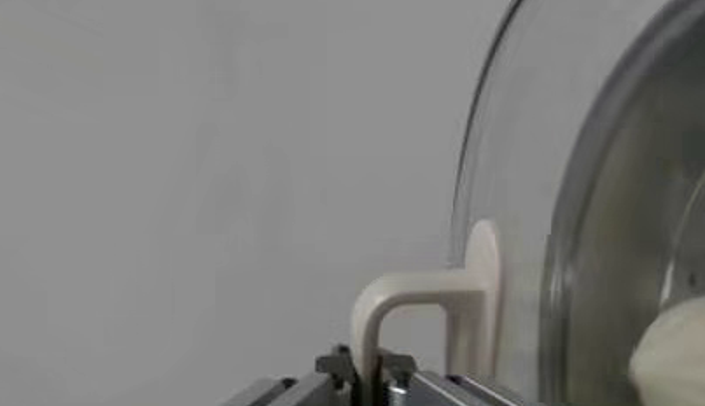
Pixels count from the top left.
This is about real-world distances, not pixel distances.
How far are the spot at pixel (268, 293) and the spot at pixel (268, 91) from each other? ~185 millimeters
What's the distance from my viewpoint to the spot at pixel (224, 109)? Around 526 millimeters.
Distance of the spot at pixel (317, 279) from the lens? Its depth is about 534 millimeters.
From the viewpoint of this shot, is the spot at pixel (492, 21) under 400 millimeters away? no
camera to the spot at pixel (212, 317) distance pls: The depth is 536 millimeters.
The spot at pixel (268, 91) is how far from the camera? It's 525 millimeters away.
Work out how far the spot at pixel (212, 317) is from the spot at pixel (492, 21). Roughly 372 millimeters in a straight line.
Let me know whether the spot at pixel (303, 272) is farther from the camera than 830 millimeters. no
